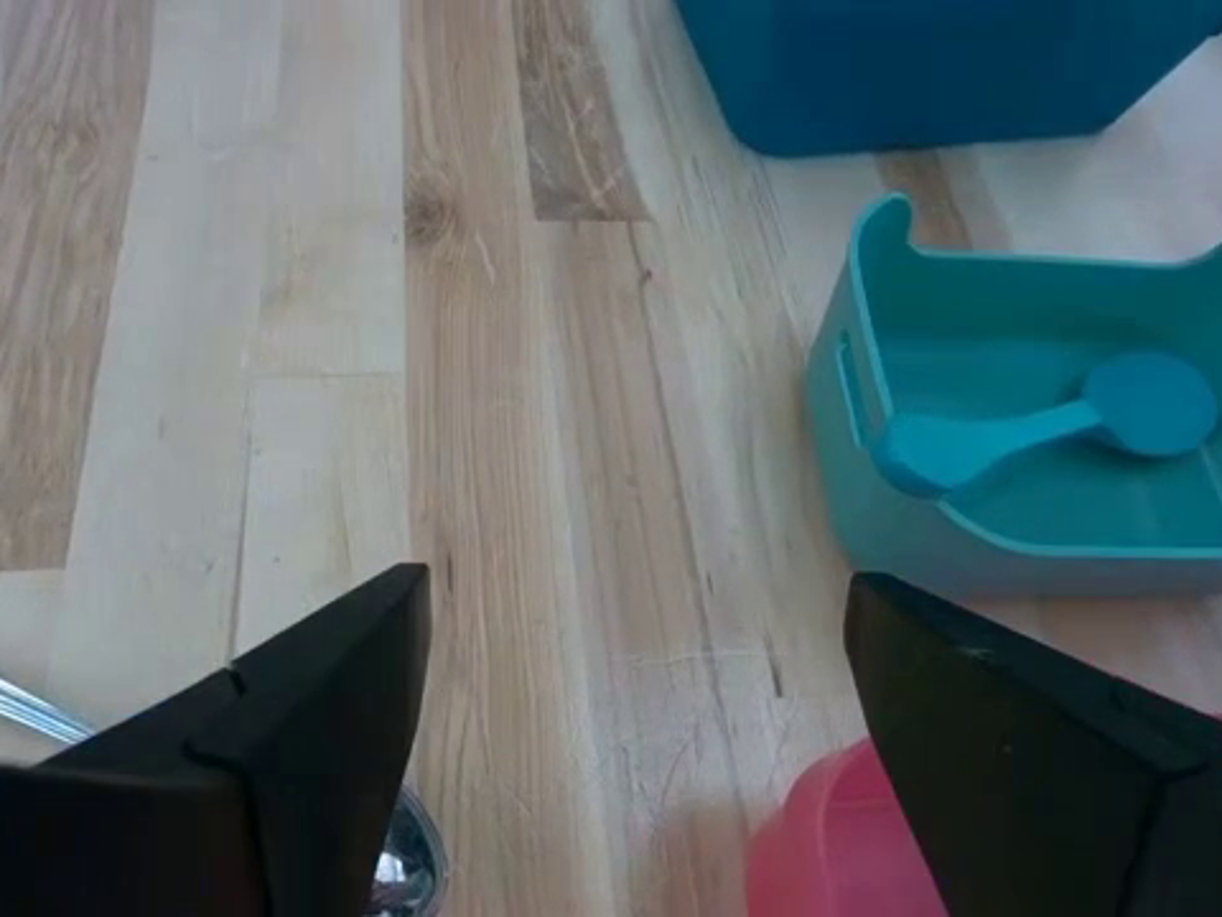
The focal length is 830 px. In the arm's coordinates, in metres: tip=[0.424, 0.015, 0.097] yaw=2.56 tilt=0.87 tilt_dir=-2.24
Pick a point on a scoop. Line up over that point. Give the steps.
Scoop: at (1144, 406)
Going straight down, the gripper lands at: (563, 749)
Error right in the picture ≈ 0.181 m
Error up in the picture ≈ 0.103 m
Picture right, in the arm's axes = (cos(yaw), sin(yaw)) = (cos(2.56), sin(2.56)) = (-0.836, 0.549)
Picture up, in the arm's axes = (-sin(yaw), cos(yaw)) = (-0.549, -0.836)
Move = error right × picture right + error up × picture up = 0.181 × (-0.836, 0.549) + 0.103 × (-0.549, -0.836) = (-0.208, 0.013) m
Target = tip + move = (0.424, 0.015) + (-0.208, 0.013) = (0.216, 0.028) m
Distance to move = √((-0.208)² + 0.013²) = 0.208 m
Lined up before the move (within 0.02 m)? 0.208 ≥ 0.02, so no
